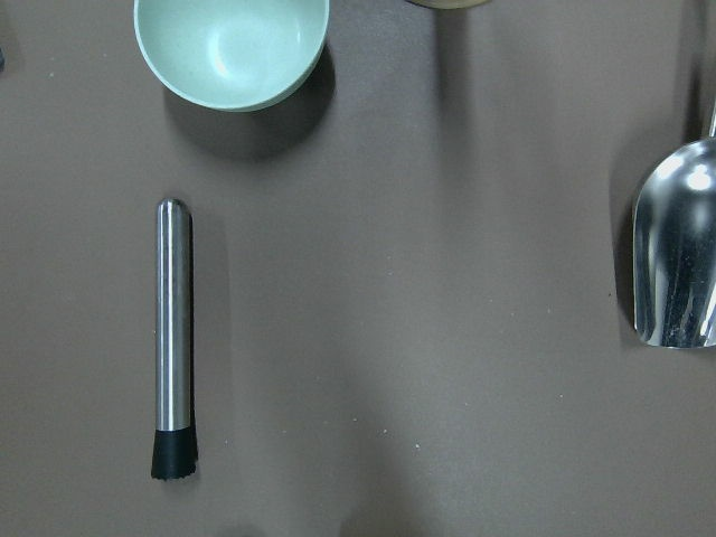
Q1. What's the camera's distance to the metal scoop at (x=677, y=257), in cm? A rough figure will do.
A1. 35 cm

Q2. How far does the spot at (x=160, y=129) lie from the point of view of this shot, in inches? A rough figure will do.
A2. 16 in

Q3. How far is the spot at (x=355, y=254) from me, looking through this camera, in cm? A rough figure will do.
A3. 40 cm

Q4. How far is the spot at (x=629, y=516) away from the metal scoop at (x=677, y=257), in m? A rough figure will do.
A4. 0.19 m

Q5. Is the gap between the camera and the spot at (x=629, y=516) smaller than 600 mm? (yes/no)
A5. Yes

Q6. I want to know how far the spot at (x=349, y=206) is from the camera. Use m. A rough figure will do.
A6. 0.40 m

